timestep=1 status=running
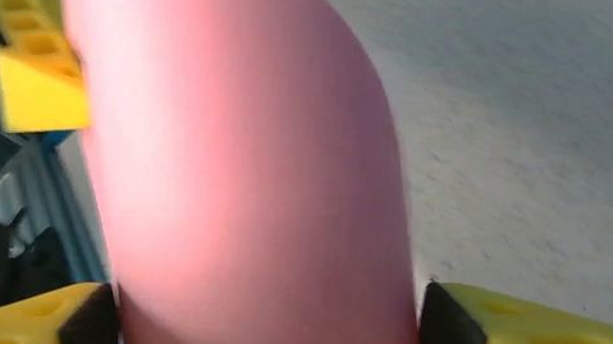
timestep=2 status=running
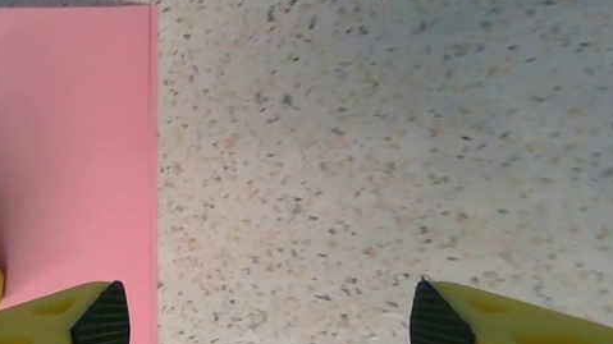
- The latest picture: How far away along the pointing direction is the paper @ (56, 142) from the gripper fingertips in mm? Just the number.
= 117
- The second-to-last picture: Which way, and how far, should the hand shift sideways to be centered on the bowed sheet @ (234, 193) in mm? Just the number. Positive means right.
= -6
